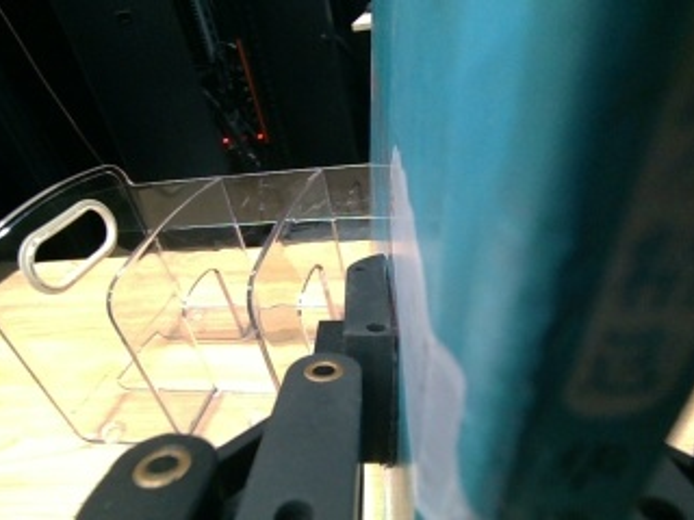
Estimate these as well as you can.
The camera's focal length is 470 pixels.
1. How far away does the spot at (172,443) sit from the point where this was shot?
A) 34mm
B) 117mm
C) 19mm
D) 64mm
D) 64mm
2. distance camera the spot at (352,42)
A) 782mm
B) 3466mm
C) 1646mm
C) 1646mm
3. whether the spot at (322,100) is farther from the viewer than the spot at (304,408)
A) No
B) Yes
B) Yes
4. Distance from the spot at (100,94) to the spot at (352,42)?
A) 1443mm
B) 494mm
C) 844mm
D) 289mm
C) 844mm
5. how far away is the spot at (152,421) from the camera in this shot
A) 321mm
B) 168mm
A) 321mm
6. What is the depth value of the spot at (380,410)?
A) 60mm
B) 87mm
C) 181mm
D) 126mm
B) 87mm
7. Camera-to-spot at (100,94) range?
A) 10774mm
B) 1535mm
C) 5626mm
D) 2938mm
B) 1535mm
